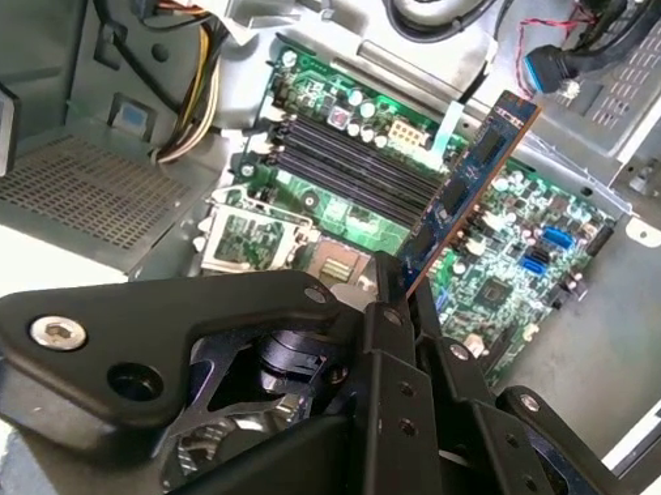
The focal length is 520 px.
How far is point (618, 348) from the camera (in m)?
0.311
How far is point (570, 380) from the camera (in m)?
0.340
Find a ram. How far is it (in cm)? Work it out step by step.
Pixel: (470, 186)
Edge pixels: (407, 273), (523, 99)
Apparent size = √((523 - 407)² + (273 - 99)²) = 209 px
Real size ≈ 5.5 cm
Depth = focal length × real size / apparent size = 520 × 5.5 / 209 = 13.7 cm
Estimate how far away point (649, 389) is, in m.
0.276
